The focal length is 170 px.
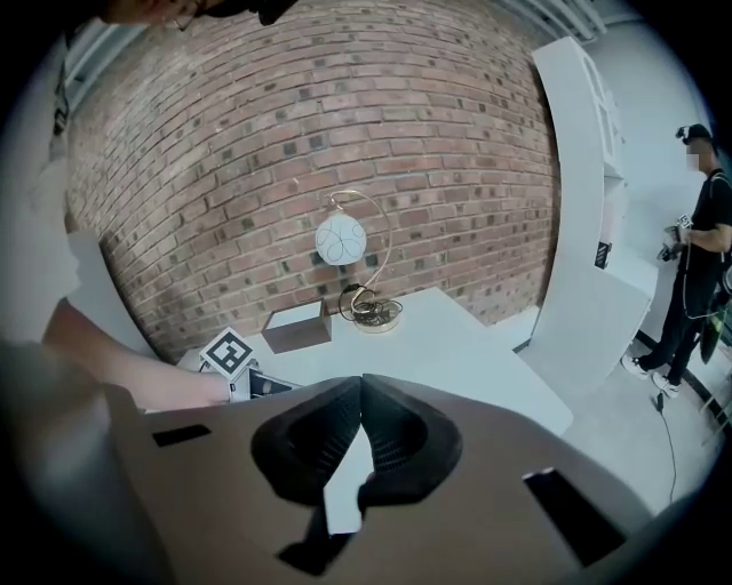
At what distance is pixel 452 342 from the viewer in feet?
1.365

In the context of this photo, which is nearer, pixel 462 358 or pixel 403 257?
pixel 462 358

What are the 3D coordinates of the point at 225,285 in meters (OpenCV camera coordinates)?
(-0.507, -0.016, 0.542)

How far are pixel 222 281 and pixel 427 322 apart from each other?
72.6cm

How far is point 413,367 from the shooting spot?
1.248 feet

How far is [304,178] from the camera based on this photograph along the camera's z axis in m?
0.454

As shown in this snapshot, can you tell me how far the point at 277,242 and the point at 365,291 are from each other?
0.342 metres

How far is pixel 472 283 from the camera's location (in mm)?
722

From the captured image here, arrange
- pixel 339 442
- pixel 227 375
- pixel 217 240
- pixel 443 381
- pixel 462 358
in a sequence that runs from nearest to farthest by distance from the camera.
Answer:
pixel 339 442 → pixel 227 375 → pixel 443 381 → pixel 462 358 → pixel 217 240

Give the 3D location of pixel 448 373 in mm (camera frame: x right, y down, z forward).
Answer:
(192, 188, 342)

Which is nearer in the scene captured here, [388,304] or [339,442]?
[339,442]

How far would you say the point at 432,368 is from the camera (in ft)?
1.193

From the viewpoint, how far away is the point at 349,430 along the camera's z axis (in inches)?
3.37

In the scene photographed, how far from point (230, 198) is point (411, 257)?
0.649 meters

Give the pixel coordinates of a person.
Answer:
(700, 246)

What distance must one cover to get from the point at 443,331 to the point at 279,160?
696 millimetres

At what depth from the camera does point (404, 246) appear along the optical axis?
0.597m

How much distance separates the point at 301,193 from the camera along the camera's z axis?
472mm
